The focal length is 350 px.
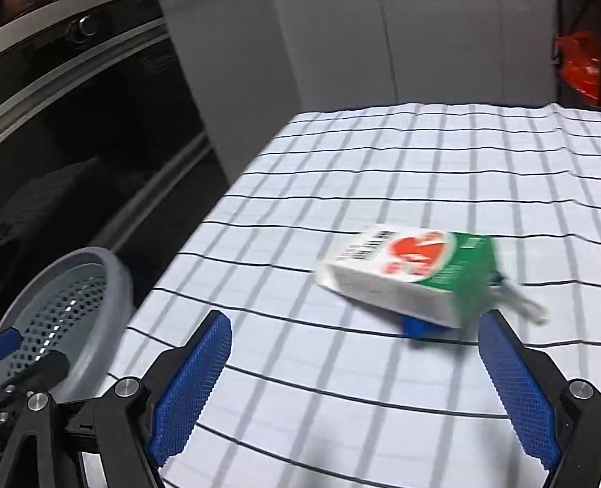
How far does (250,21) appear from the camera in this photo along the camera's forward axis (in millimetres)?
871

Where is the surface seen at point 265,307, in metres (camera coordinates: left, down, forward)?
(0.027, 0.048, 0.260)

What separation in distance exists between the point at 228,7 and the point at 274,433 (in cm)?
97.0

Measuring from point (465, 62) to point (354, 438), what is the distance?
1.054m

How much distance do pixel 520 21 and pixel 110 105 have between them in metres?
1.044

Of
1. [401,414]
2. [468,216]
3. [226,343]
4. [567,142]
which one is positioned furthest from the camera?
[567,142]

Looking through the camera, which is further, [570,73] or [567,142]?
[570,73]

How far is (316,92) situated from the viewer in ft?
3.750

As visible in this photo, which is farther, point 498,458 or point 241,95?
point 241,95

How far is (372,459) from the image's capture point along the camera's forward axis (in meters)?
0.156

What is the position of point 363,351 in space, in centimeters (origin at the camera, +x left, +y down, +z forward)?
(-3.8, 6.8, 20.8)

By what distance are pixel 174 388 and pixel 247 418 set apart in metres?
0.138

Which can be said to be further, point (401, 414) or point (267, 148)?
point (267, 148)

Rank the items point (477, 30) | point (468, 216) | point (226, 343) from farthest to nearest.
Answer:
point (477, 30) > point (468, 216) > point (226, 343)

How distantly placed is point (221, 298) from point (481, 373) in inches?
7.93

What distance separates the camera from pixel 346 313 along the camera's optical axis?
0.234 metres

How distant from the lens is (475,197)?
0.277 meters

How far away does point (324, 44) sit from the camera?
1.003 meters

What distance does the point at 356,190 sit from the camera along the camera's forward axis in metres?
0.338

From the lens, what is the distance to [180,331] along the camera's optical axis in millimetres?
266

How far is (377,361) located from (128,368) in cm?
19.8

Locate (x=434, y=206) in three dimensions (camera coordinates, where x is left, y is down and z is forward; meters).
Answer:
(-0.116, -0.032, 0.286)

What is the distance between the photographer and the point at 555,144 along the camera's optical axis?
0.295 meters
